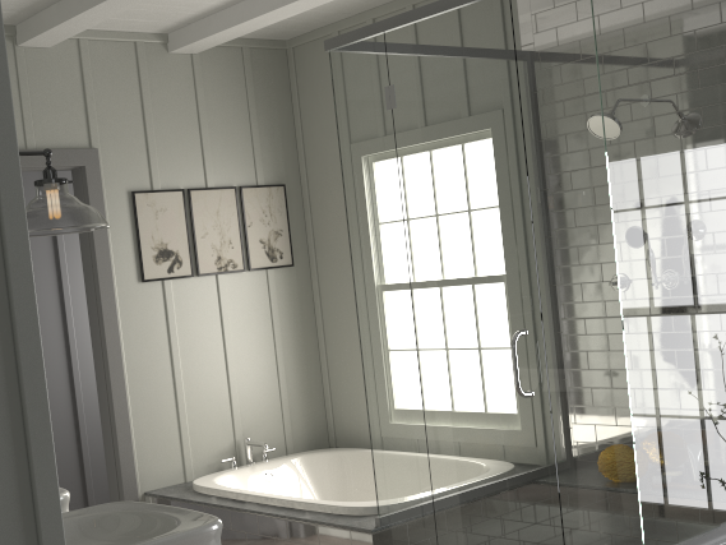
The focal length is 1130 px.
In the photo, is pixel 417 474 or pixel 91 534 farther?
pixel 417 474

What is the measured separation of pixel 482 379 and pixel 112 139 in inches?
102

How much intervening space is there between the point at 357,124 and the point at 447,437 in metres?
1.21

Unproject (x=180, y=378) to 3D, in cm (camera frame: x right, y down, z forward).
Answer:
(-94, 55, 577)

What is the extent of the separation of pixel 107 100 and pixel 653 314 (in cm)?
312

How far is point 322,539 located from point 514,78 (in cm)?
203

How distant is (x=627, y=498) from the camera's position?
353 centimetres

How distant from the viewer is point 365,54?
4221 millimetres

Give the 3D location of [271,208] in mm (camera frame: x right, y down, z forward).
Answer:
(-508, -351, 6235)

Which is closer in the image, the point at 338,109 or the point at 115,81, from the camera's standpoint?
the point at 338,109

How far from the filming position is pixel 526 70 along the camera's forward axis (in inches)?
145

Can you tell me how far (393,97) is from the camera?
413 centimetres

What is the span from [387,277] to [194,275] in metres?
1.91

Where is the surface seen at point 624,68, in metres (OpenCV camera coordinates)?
(0.81, -0.63, 3.57)

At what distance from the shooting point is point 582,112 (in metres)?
3.54

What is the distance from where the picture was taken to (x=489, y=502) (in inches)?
156

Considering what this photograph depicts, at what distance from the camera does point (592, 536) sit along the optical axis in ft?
11.9

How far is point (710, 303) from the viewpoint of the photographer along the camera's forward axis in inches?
150

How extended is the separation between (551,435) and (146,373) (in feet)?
8.44

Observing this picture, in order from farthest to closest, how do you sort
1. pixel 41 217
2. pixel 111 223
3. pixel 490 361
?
pixel 111 223 > pixel 490 361 > pixel 41 217

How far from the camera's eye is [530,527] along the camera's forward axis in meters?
3.83

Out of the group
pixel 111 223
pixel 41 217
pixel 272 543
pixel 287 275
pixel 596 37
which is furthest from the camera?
pixel 287 275

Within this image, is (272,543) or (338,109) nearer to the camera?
(338,109)
